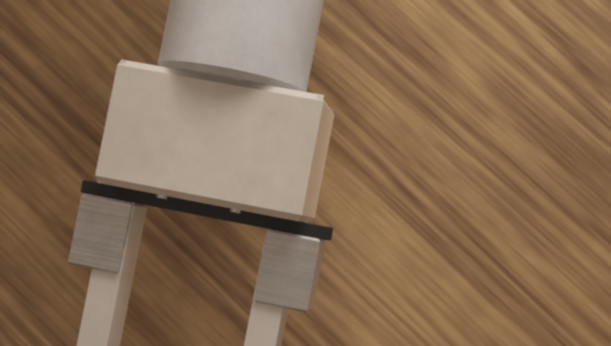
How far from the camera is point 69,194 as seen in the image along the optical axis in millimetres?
625

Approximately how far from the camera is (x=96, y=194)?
0.480 metres

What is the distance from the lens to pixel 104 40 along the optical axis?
2.098ft

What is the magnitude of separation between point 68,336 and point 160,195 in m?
0.189

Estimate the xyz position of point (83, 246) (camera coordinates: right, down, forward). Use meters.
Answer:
(-0.101, 0.033, 0.473)

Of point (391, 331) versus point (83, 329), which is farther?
point (391, 331)

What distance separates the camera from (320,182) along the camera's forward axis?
1.624ft

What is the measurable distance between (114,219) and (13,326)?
17.9 cm

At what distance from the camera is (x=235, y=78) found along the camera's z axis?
0.457 meters

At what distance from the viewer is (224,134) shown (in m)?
0.455

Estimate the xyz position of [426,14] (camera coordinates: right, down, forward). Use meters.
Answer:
(0.074, -0.098, 0.642)

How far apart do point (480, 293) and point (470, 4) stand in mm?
177

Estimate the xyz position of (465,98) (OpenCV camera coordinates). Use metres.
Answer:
(0.098, -0.045, 0.634)

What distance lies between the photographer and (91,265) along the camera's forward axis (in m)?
0.472

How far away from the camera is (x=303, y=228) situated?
468mm

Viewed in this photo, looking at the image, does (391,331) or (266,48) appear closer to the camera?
(266,48)

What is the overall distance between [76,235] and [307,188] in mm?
110

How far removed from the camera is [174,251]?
0.620m

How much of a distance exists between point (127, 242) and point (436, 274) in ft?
0.709

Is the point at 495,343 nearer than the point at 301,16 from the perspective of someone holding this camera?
No

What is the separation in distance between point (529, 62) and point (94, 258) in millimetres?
305
